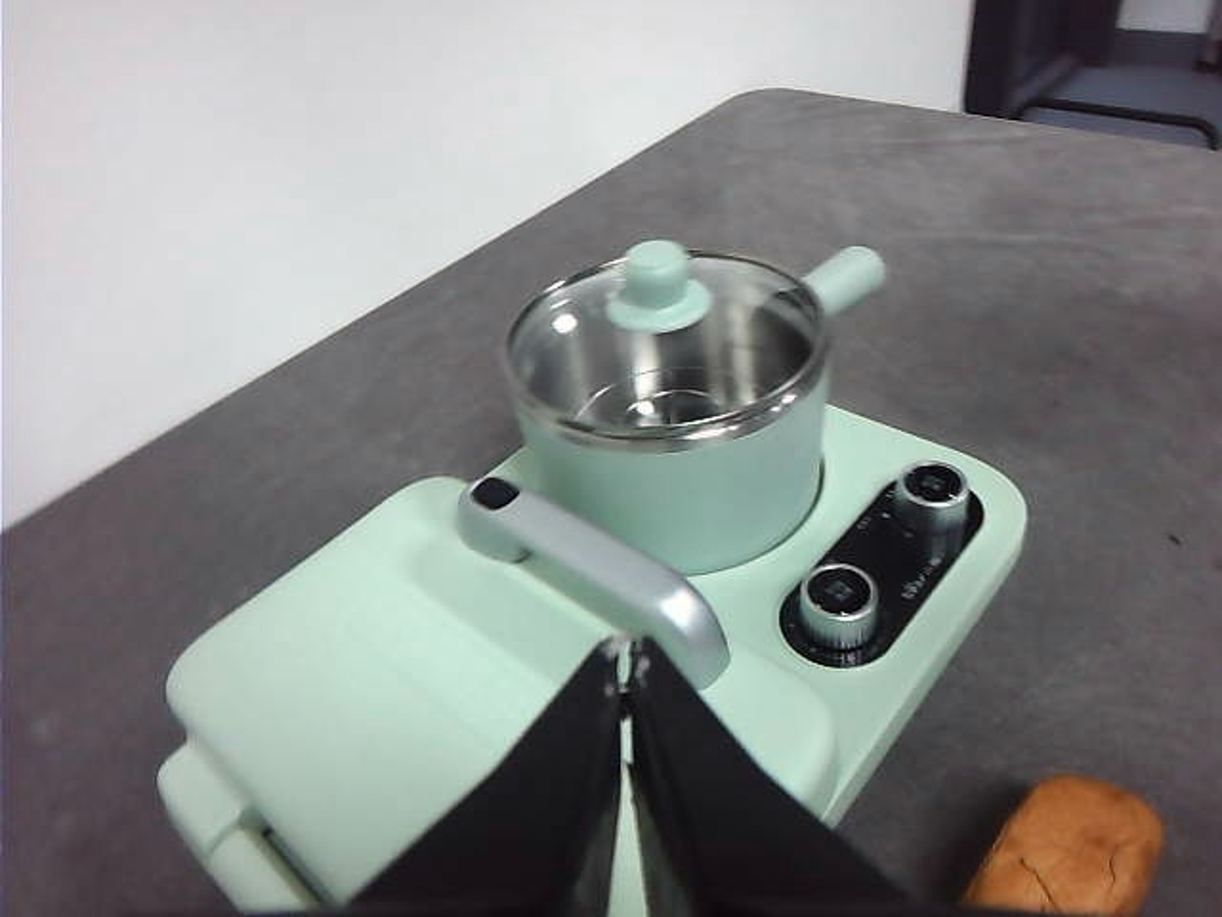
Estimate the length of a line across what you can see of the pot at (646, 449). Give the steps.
Actual size: about 16.1 cm
Opposite edges: (510, 328), (822, 425)
Size in the image = sqrt((822 - 510)^2 + (425 - 328)^2) = 327 px
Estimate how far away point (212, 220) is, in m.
0.645
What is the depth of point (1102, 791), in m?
0.333
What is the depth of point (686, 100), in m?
1.007
